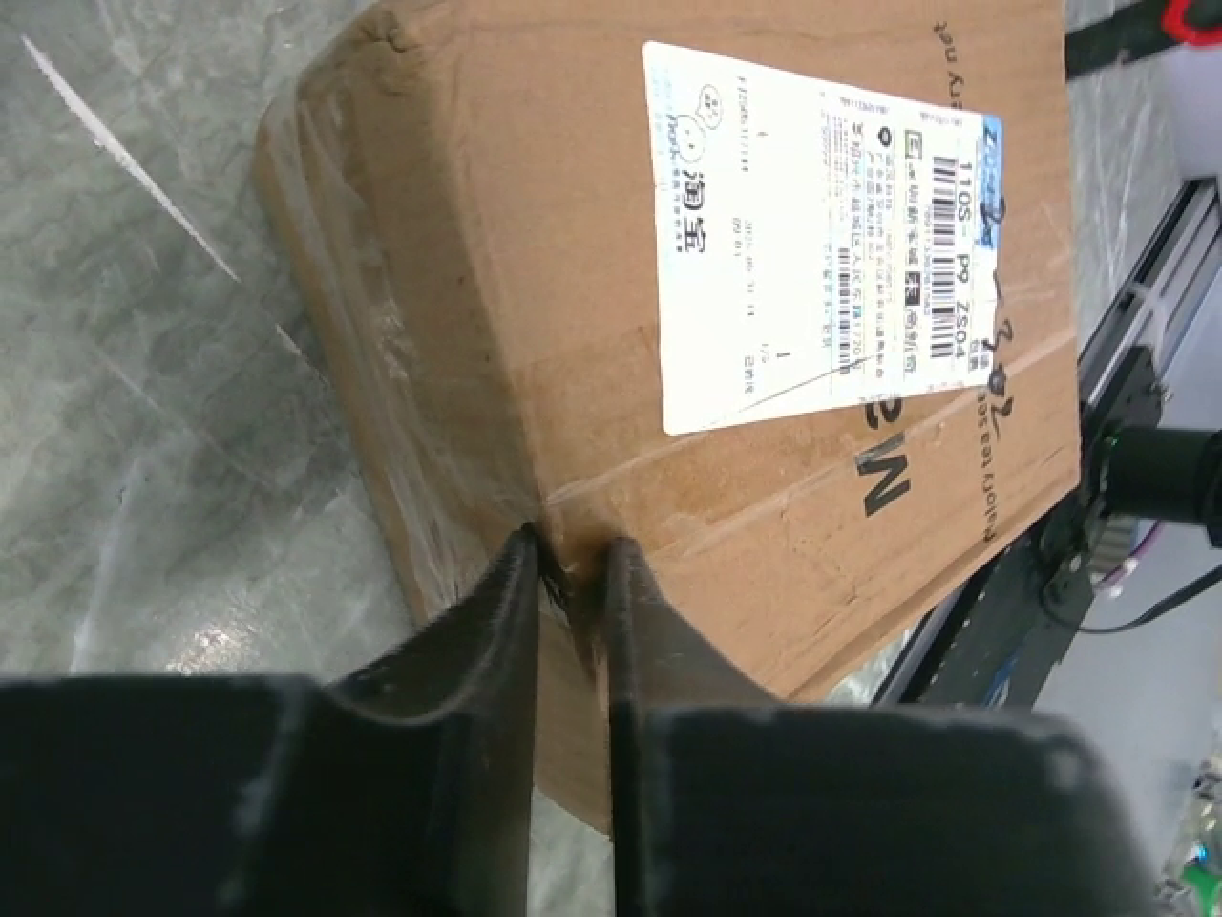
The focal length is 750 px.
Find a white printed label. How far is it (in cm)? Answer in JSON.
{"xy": [829, 211], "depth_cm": 17.1}
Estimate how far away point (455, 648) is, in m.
0.089
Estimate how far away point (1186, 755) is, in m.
0.714
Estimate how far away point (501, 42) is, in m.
0.121
